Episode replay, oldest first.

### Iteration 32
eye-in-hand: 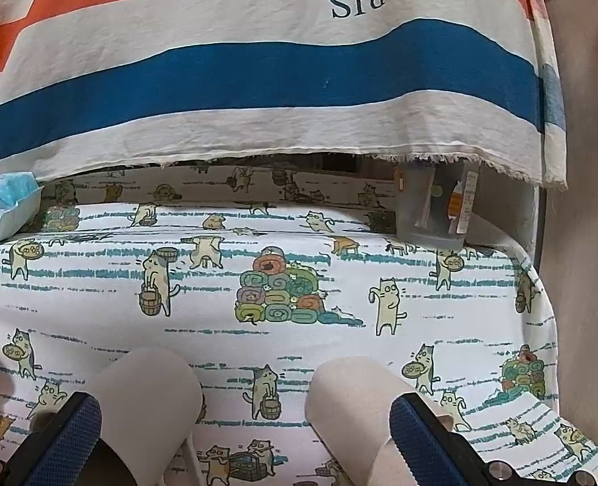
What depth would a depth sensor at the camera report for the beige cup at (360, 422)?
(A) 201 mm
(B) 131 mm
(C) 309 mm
A
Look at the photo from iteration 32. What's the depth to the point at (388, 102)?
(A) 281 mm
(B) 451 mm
A

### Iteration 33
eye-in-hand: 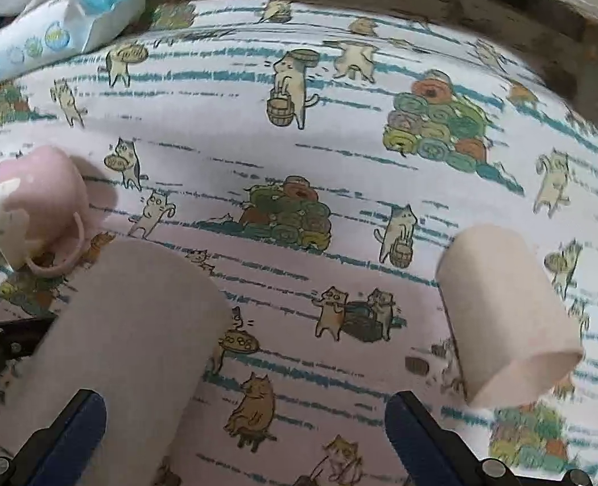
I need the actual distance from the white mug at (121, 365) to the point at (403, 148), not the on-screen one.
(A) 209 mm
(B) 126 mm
A
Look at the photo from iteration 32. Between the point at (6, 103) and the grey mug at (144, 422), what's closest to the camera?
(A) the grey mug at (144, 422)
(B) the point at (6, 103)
A
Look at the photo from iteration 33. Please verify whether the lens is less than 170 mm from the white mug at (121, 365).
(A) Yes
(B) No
A

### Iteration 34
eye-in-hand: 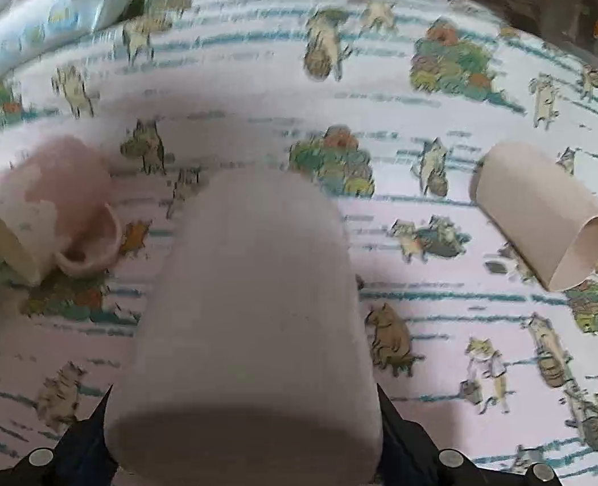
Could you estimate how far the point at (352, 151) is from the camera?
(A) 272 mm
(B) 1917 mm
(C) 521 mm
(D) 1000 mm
A
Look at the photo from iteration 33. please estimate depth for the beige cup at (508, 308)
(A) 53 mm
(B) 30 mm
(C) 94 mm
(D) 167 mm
D

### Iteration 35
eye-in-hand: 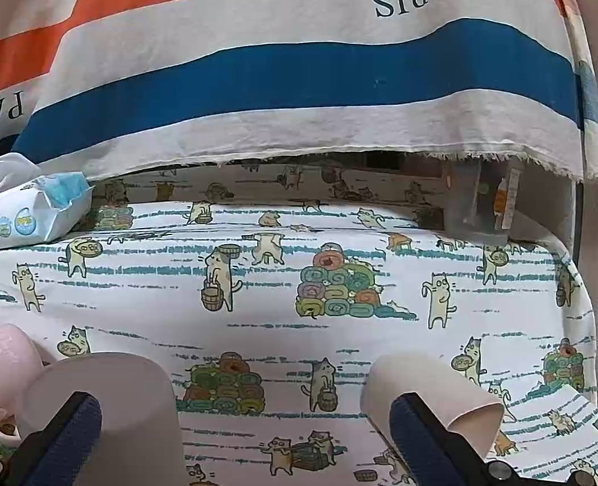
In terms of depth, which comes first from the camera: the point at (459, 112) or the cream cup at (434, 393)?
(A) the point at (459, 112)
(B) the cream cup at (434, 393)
B
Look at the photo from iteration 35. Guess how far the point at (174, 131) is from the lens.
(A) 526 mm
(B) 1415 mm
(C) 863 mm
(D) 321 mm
D
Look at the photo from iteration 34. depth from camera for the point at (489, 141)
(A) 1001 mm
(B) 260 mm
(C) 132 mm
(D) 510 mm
B
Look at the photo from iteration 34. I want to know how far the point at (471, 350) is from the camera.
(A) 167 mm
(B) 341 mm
A
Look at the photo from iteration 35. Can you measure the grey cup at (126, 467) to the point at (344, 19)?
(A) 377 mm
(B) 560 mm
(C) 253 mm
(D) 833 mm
A
